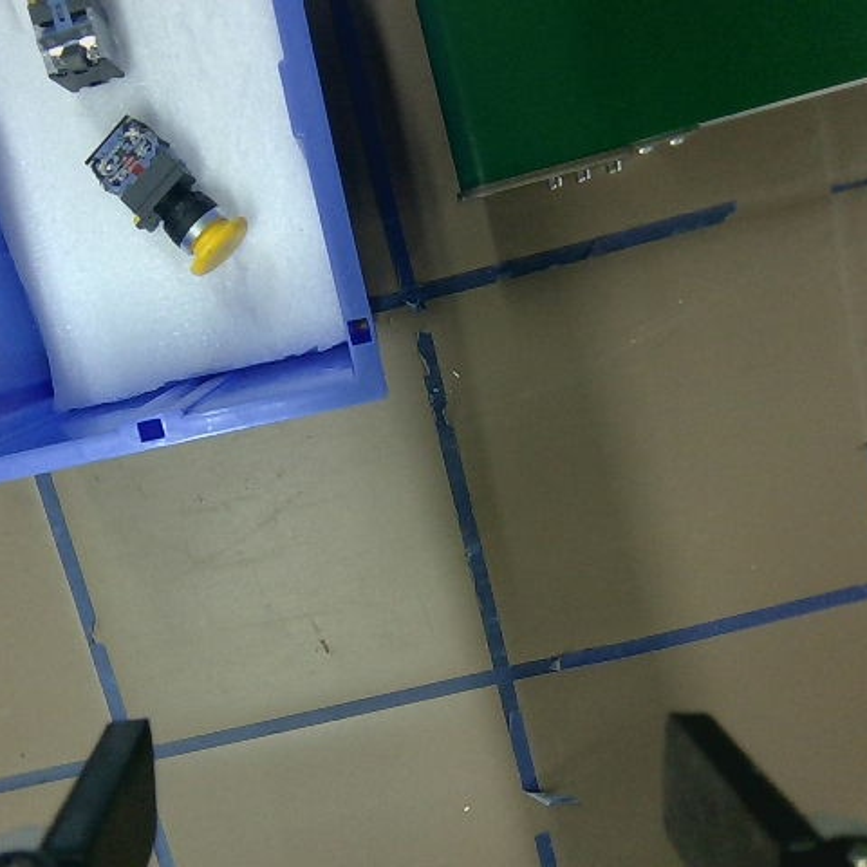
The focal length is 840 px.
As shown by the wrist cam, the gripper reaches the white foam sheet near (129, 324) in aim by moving up.
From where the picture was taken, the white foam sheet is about 45.4 cm away.
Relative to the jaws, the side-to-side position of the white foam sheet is 12.8 cm left.
